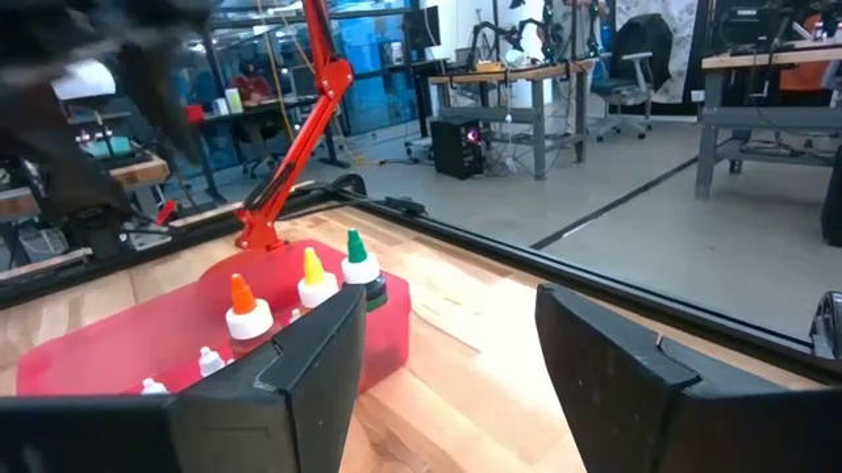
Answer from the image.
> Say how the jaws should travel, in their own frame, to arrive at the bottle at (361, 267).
54 mm left, then 77 mm down, then 194 mm forward
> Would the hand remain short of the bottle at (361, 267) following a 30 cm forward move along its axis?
No
